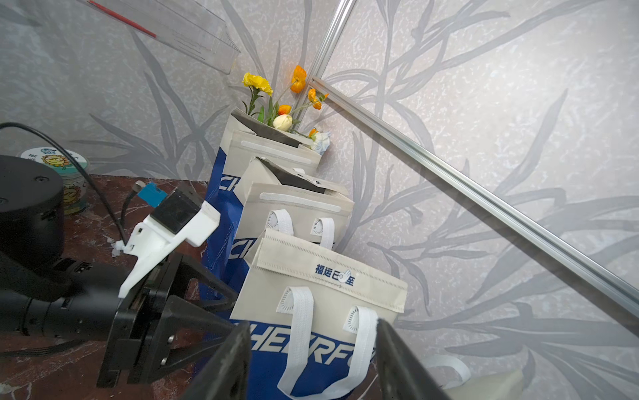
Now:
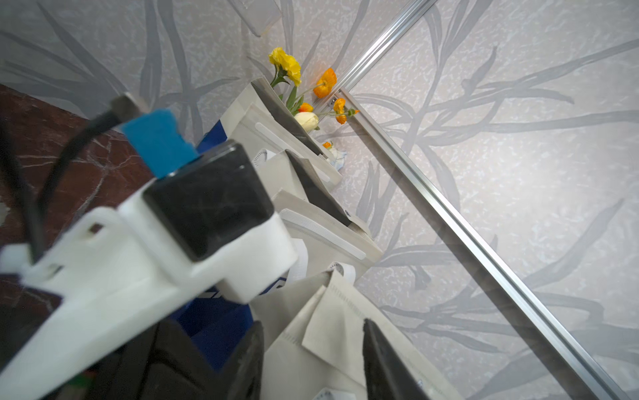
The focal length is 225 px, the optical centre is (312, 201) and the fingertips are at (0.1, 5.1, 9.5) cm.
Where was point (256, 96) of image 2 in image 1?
[237, 122]
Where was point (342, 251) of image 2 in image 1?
[319, 209]
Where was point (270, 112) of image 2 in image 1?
[250, 129]
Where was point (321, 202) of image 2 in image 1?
[293, 182]
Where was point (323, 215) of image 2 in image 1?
[294, 189]
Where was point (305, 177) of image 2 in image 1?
[273, 169]
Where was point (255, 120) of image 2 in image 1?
[240, 140]
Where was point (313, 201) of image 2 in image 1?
[284, 182]
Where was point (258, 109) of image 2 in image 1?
[238, 132]
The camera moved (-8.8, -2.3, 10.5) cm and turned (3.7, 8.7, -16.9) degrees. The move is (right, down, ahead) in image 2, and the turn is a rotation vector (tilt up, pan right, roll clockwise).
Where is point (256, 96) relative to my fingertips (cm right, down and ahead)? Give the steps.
Match in image 1: (237, 122)
Lens distortion: small, but non-square pixels can throw off triangulation
Estimated depth ≈ 28.0 cm
Right of the camera ≈ -6.9 cm
Down from the camera ≈ -12.2 cm
From the fingertips = (right, down, depth) - fingertips = (-6.9, -12.2, 28.0) - (0.1, 5.1, 9.5) = (-7.0, -17.3, 18.5) cm
Between the fingers? no
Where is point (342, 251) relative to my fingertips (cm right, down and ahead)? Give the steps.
Match in image 1: (319, 209)
Lens distortion: small
Without the rotation = (319, 209) rotated by (-3.7, -8.7, 16.9) degrees = (280, 220)
Parallax in x = 280 - 342 = -62 px
Pixels from centre = 280 - 312 = -32 px
Depth = (focal length * move right - pixels from centre * move ahead) / parallax = (225 * (-8.8) - (-32) * 10.5) / (-62) = (-1980 - (-336)) / (-62) = -1644 / (-62) = 26.5 cm
Right of the camera ≈ 3.6 cm
Down from the camera ≈ 5.5 cm
From the fingertips = (right, down, depth) - fingertips = (3.6, 5.5, 26.5) - (0.1, 5.1, 9.5) = (3.5, 0.4, 17.0) cm
Between the fingers? no
